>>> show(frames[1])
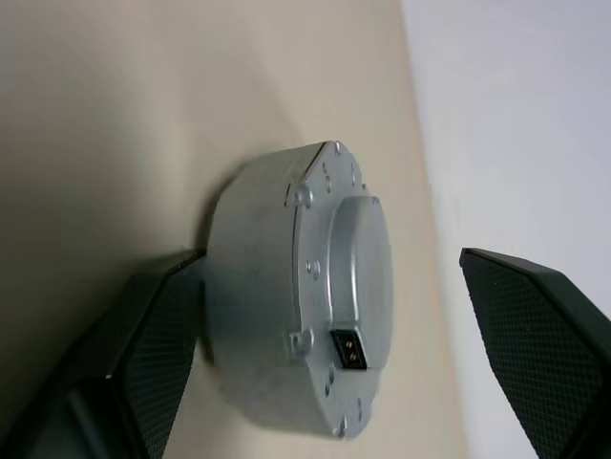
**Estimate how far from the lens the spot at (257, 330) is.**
about 8.6 cm

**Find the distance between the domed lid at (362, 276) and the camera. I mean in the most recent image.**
about 9.9 cm

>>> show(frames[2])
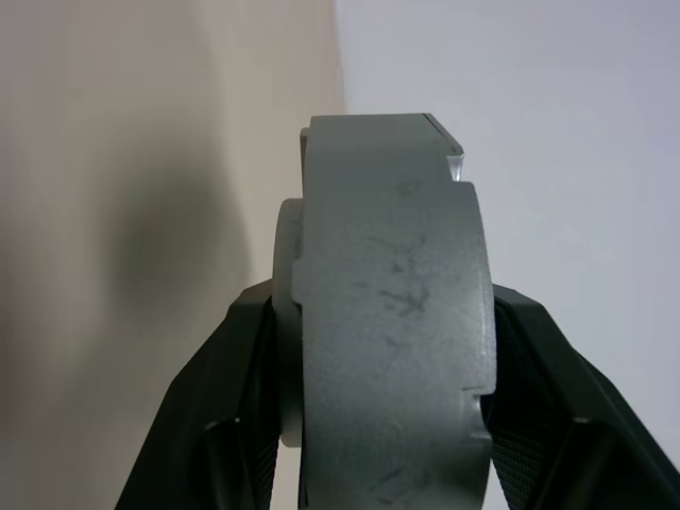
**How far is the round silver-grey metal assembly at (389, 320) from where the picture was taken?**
about 6.2 cm

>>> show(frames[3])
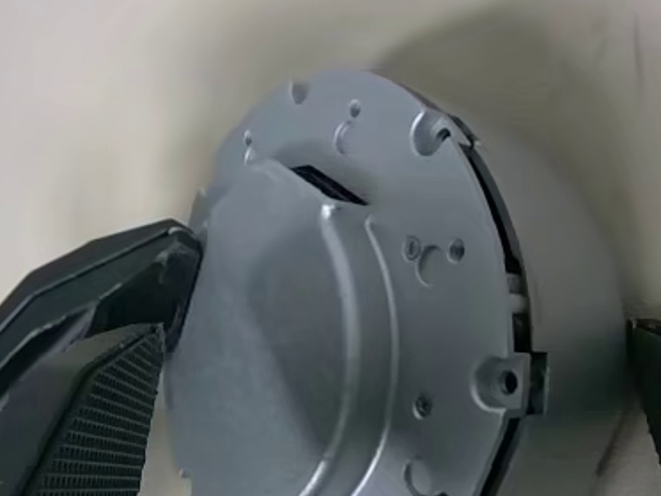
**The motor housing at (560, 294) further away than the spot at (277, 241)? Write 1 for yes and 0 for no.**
0

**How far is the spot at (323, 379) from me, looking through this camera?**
about 9.6 cm

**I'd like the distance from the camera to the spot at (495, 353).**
about 8.2 cm

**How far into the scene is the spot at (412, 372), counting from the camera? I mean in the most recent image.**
about 9.1 cm

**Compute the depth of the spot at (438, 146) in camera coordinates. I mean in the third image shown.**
about 9.3 cm

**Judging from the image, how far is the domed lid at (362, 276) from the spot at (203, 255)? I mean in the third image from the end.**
about 4.1 cm

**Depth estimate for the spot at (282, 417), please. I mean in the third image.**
about 10.4 cm

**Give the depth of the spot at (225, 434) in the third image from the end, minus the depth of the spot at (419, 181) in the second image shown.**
3.0 cm

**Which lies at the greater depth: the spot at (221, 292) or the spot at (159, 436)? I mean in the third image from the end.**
the spot at (221, 292)

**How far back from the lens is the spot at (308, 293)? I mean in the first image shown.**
about 8.6 cm

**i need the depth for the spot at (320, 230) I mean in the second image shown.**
about 6.7 cm

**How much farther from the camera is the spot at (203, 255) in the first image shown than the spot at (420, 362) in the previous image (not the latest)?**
3.3 cm

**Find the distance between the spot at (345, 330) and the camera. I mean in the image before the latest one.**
about 6.2 cm

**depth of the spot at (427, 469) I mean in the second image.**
about 6.1 cm

